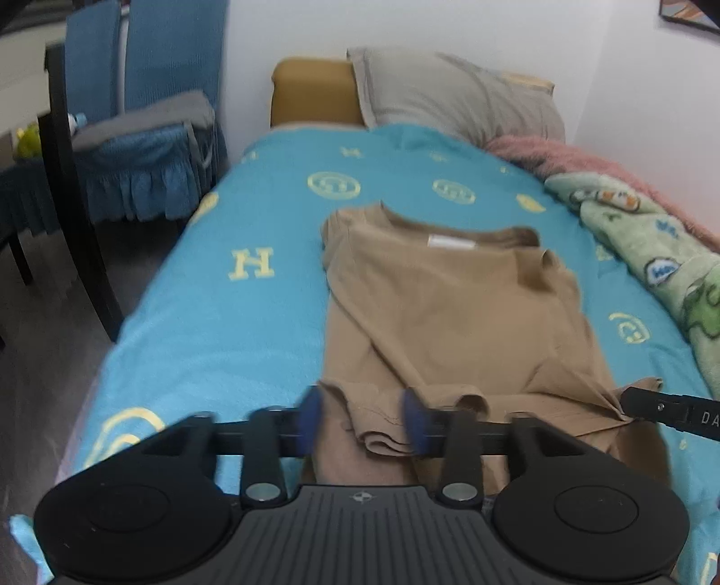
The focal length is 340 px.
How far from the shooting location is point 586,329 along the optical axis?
0.838 ft

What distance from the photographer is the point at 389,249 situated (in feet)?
0.833

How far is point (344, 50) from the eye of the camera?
797 millimetres

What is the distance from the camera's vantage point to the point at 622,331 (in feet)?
1.144

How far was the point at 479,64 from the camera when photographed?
82.7 cm

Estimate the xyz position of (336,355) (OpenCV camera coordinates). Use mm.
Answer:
(-17, 27, 216)

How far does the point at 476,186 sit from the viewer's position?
56.6 centimetres

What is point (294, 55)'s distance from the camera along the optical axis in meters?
0.796

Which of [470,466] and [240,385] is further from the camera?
[240,385]

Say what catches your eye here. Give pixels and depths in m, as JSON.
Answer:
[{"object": "grey pillow", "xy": [455, 99], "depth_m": 0.733}, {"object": "teal bedspread", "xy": [234, 324], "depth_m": 0.247}, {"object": "tan shirt", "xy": [455, 315], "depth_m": 0.238}]

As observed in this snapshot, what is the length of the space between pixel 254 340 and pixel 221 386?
0.045 meters

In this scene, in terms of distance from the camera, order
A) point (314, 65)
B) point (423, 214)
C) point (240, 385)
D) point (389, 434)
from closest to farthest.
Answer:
point (389, 434), point (240, 385), point (423, 214), point (314, 65)

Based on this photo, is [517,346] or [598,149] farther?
[598,149]

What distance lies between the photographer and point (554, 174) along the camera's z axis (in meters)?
0.643

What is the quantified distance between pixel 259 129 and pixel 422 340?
1.043 metres

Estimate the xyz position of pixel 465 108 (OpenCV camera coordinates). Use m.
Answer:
(0.274, -0.547, 0.745)

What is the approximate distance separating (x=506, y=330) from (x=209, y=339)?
22.6cm

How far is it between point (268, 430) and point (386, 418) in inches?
2.94
